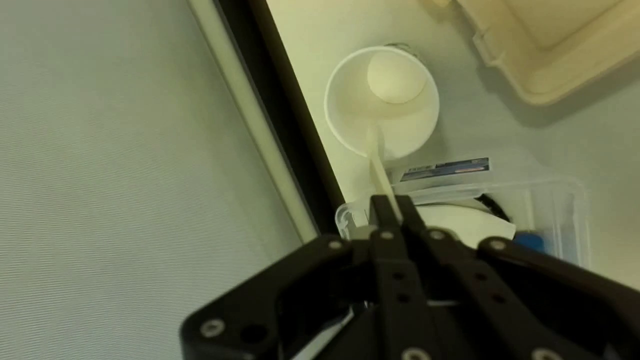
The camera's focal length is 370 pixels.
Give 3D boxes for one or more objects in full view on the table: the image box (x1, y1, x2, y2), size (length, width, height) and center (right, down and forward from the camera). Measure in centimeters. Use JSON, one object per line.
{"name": "white paper cup", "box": [324, 44, 439, 160], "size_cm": [8.9, 8.5, 11.2], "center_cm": [6.4, -8.3, 33.4]}

